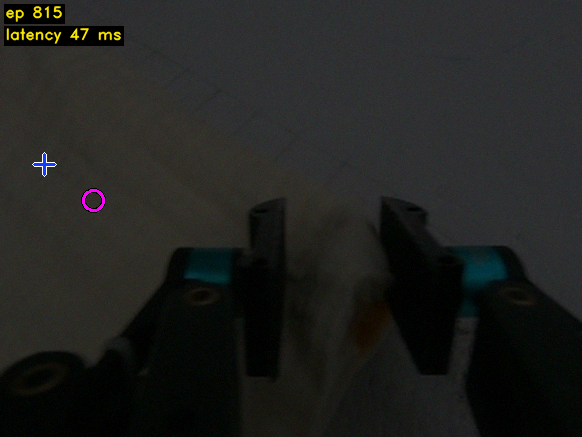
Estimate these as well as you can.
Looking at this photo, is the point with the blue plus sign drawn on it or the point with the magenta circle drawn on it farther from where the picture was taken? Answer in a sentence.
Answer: It would be the point with the blue plus sign drawn on it.
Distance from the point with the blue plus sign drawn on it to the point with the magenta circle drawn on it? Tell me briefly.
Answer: Looks like 3.8 centimetres.
